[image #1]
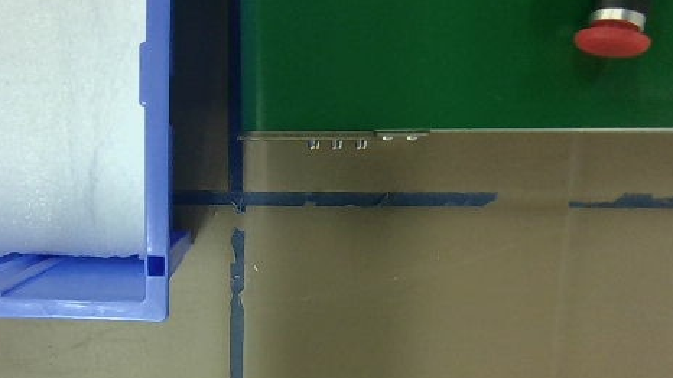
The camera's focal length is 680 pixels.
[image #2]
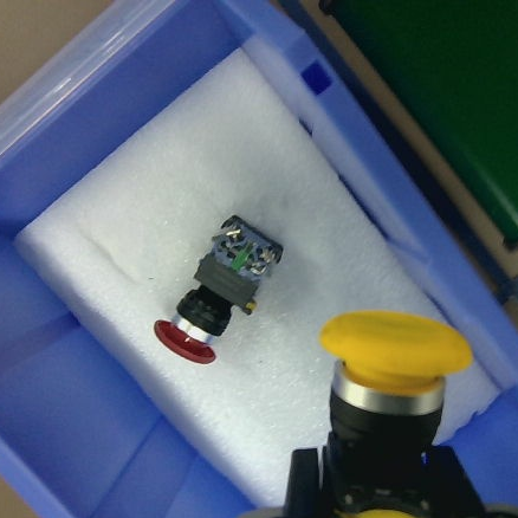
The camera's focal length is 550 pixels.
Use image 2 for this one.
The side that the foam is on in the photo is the left.
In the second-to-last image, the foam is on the left.
